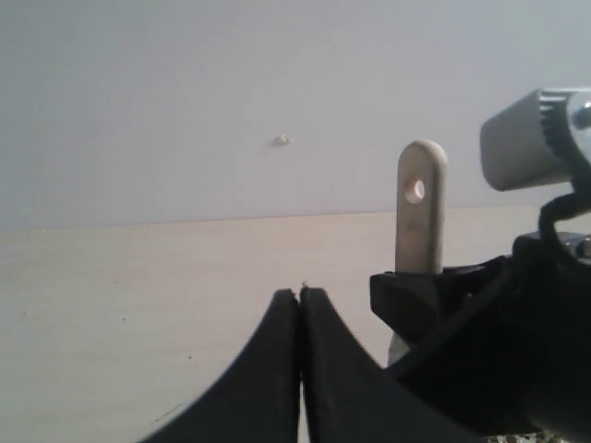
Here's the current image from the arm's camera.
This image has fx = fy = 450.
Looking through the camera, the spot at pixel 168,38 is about 57.2 centimeters away.
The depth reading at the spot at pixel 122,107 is 59.8 centimeters.
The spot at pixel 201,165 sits 65.4 centimeters from the camera.
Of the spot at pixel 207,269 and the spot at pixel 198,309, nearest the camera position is the spot at pixel 198,309.
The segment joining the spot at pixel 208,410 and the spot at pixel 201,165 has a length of 60.5 centimeters.
